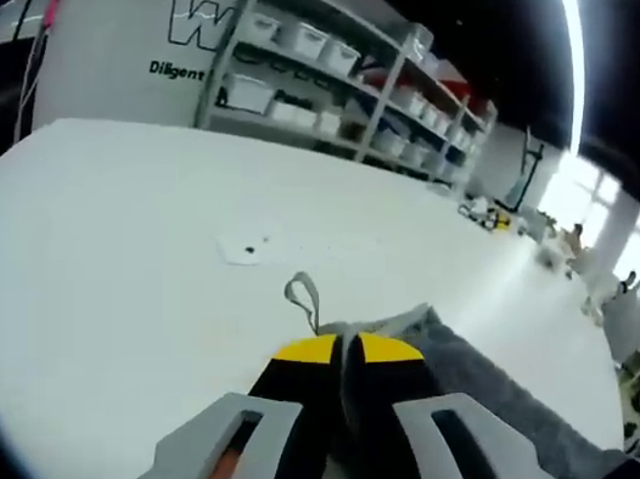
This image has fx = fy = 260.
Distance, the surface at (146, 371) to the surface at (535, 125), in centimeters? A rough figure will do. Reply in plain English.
The direct distance between the surface at (146, 371) and the surface at (535, 125) works out to 652 cm.
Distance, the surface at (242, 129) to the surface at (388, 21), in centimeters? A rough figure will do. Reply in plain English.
The direct distance between the surface at (242, 129) and the surface at (388, 21) works out to 229 cm.
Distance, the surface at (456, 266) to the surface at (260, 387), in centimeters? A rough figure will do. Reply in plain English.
The direct distance between the surface at (456, 266) and the surface at (260, 387) works out to 46 cm.
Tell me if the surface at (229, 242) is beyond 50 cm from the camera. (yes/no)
no
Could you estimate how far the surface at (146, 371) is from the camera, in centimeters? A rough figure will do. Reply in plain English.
From the viewpoint of this photo, the surface at (146, 371) is 12 cm away.
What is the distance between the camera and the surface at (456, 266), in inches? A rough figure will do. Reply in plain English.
Relative to the camera, the surface at (456, 266) sits at a depth of 17 in.
